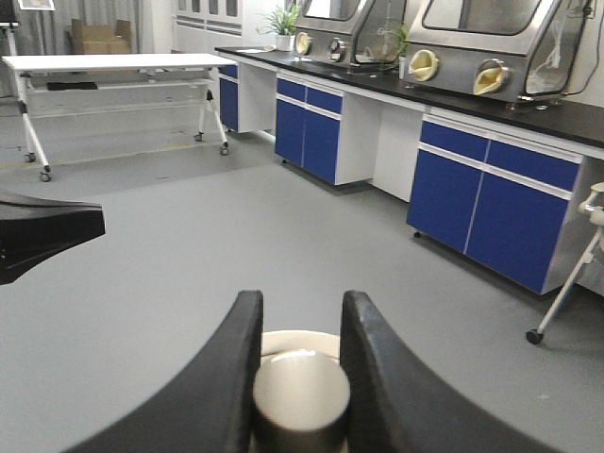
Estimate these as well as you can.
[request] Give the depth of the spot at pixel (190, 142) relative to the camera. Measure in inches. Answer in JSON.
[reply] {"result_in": 159.4}
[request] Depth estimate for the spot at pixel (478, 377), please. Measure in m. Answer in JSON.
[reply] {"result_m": 1.593}
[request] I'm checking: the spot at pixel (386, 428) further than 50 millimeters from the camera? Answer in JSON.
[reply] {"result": true}
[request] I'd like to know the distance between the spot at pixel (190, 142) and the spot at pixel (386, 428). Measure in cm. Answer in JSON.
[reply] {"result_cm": 413.3}
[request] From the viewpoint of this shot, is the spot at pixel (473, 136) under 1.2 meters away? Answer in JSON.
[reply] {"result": false}
